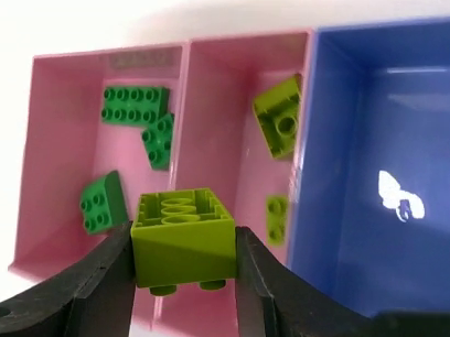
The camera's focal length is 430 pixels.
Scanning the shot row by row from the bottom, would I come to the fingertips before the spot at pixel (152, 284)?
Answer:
No.
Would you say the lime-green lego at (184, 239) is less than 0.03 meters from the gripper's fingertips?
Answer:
Yes
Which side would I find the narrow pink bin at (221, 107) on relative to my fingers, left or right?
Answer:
right
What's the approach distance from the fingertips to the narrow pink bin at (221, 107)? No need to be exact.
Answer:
The narrow pink bin at (221, 107) is 0.13 meters ahead.
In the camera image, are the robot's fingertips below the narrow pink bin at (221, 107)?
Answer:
Yes.
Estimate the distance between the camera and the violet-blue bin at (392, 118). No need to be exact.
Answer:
0.24 meters, roughly.
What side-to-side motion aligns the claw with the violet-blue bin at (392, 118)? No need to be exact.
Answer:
Just about 0.11 meters to the right.
